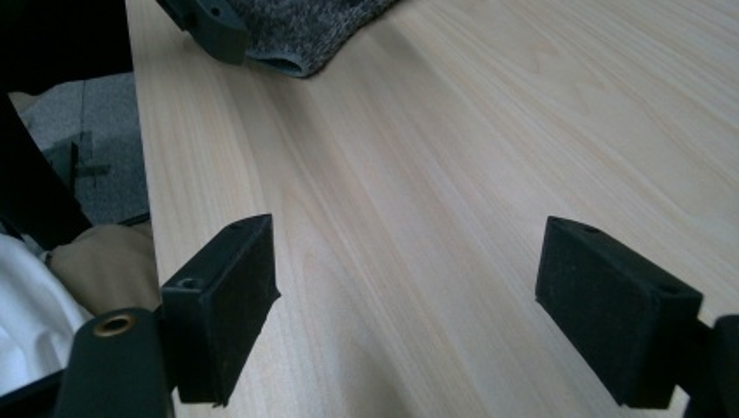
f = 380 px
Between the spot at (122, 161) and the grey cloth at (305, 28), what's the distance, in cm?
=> 119.0 cm
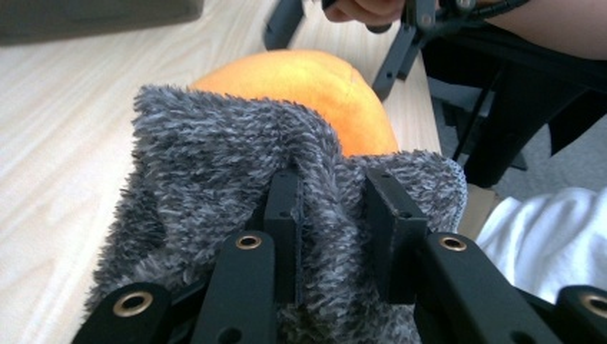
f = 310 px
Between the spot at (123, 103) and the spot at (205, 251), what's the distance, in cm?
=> 20.2 cm
